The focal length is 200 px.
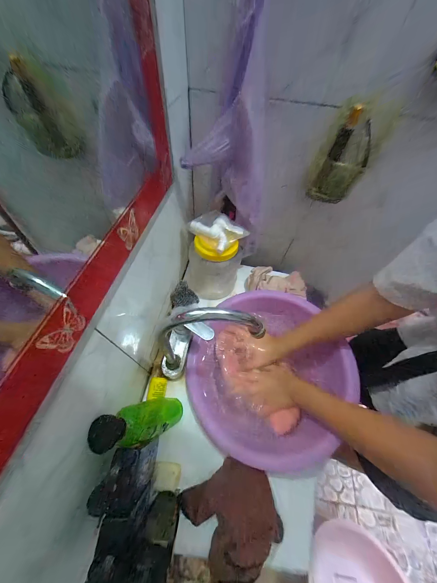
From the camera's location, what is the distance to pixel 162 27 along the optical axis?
0.35m

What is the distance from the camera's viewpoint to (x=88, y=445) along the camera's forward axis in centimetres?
23.4

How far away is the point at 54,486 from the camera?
0.19 metres

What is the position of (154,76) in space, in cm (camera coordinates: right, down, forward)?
(-8.1, -27.4, 24.9)

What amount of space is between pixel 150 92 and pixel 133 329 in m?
0.41

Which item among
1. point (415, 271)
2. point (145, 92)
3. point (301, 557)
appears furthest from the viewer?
point (301, 557)

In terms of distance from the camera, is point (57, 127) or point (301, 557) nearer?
point (301, 557)

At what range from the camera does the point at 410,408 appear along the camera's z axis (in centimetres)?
32.9

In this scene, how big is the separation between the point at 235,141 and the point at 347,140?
0.25 metres

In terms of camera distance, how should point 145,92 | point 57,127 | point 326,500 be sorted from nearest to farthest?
point 145,92
point 57,127
point 326,500

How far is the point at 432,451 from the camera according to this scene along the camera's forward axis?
0.742ft

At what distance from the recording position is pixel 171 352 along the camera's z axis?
1.400ft

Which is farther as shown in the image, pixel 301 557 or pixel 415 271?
pixel 301 557

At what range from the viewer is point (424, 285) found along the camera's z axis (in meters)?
0.25

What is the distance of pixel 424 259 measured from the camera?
0.786 feet

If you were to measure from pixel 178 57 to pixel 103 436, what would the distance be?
60.8 cm

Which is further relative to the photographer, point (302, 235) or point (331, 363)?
point (302, 235)

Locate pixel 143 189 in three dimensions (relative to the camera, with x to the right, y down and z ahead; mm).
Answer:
(-163, -223, 426)

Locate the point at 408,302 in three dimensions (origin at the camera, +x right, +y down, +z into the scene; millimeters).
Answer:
(271, 16, 279)

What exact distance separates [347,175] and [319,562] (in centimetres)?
123.8

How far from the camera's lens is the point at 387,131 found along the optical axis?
0.36 metres

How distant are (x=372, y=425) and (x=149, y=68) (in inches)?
22.15

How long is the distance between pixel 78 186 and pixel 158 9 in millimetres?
400
